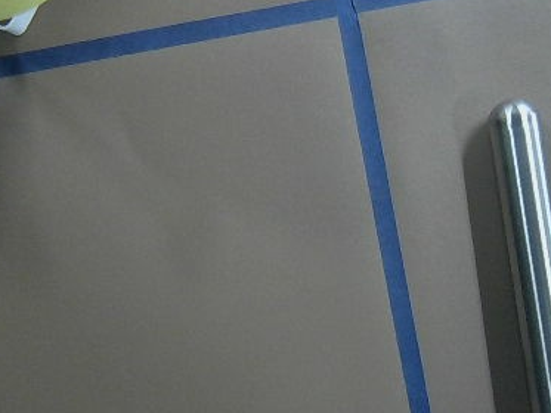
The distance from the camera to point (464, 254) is 32.5 cm.
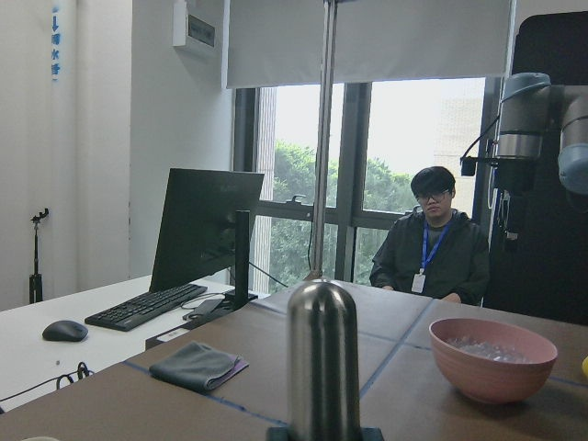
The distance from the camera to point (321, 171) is 143.4 cm.
